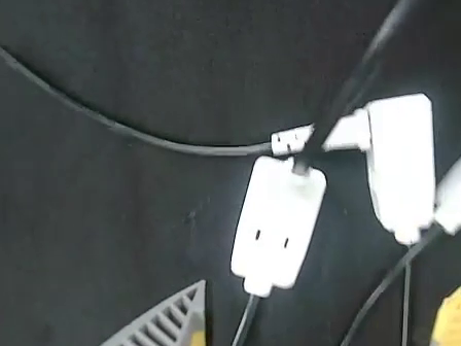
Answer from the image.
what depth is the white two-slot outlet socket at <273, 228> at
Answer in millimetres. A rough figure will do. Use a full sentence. In camera coordinates, the white two-slot outlet socket at <273, 228> has a depth of 183 mm.
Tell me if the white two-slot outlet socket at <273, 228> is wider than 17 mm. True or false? True.
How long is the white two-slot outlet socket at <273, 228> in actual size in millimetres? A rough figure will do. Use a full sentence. In the real world, the longest dimension of the white two-slot outlet socket at <273, 228> is about 57 mm.
